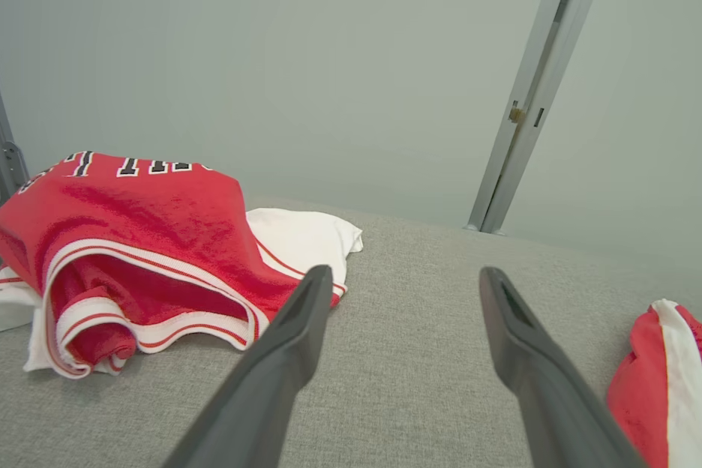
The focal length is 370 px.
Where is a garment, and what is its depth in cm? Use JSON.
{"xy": [142, 259], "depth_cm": 23.3}
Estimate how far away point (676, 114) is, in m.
0.670
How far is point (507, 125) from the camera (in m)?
0.690
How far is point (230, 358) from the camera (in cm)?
24.2
